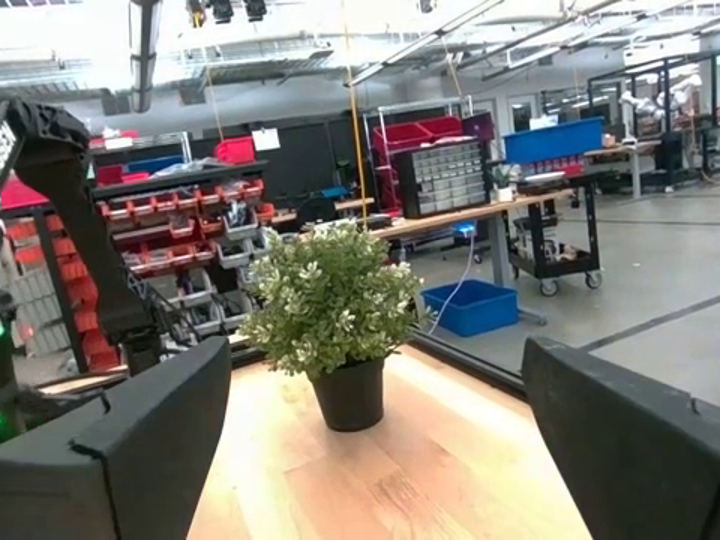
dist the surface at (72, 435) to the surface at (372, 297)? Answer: 39.0 cm
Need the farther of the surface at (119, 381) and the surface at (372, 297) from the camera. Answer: The surface at (119, 381)
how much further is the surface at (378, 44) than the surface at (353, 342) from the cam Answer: 467.0 cm
